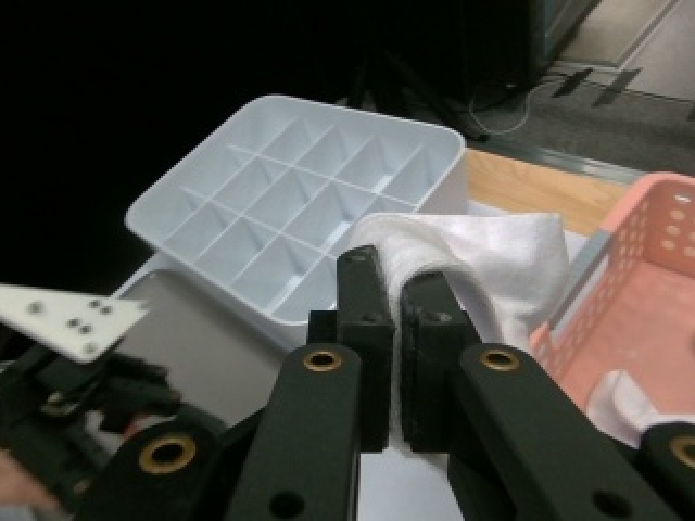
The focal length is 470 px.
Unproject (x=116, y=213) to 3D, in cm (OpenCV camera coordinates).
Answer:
(-55.3, -11.2, 112.0)

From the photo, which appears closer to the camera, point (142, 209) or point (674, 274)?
point (674, 274)

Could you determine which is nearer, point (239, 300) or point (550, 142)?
point (239, 300)

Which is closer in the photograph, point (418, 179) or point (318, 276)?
point (318, 276)

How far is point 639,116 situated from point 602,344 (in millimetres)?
1337

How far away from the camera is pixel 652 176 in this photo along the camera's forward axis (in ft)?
1.058

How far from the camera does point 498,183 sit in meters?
0.507

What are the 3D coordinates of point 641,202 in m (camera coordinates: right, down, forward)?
(0.200, -0.039, 0.321)

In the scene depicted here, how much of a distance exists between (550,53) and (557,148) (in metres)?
0.464

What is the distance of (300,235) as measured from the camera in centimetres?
46.2

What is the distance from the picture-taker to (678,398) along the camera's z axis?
0.306 m

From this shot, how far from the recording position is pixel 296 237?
1.508 ft

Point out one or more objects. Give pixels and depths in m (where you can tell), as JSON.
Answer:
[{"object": "pink basket", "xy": [687, 218], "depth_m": 0.328}, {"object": "white cloth", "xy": [504, 250]}]

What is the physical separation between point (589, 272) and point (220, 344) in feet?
1.075

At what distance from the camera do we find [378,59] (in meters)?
1.429

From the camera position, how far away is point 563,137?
1435mm

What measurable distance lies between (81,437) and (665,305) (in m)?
0.399

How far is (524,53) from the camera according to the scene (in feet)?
5.071
